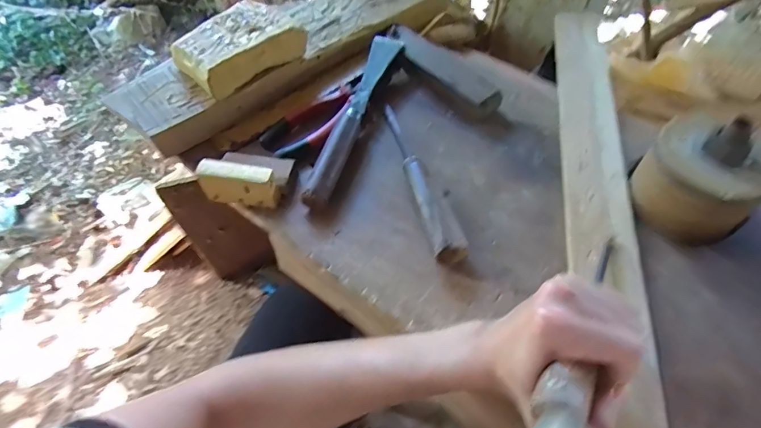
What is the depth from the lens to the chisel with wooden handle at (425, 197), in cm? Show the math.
Edges: (390, 105), (454, 263)
Real span across the view ≈ 18.2 cm
Span in the image = √((454 − 390)² + (263 − 105)²) = 170 px
Focal length ≈ 450 px
Depth = focal length × real span ÷ span in the image = 450 × 18.2 ÷ 170 = 48.2 cm
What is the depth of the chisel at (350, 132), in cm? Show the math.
Edges: (390, 38), (308, 205)
Real span across the view ≈ 22.1 cm
Span in the image = √((390 − 308)² + (205 − 38)²) = 186 px
Depth = focal length × real span ÷ span in the image = 450 × 22.1 ÷ 186 = 53.5 cm
